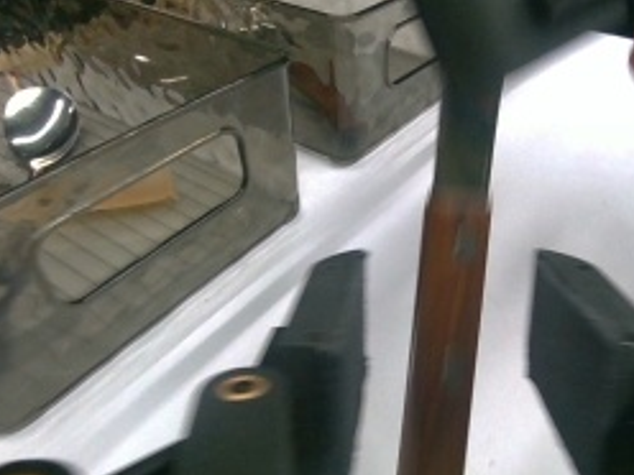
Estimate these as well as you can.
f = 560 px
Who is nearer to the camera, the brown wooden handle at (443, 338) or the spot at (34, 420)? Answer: The brown wooden handle at (443, 338), I think.
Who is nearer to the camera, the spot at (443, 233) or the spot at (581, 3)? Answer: The spot at (443, 233), I think.
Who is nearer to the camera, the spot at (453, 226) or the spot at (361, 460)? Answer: The spot at (453, 226), I think.
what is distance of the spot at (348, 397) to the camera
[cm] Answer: It's 7.9 cm away.
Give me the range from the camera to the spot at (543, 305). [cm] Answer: It's roughly 9.0 cm from the lens.
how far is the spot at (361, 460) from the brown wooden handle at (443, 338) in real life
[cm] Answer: Close to 10.6 cm.
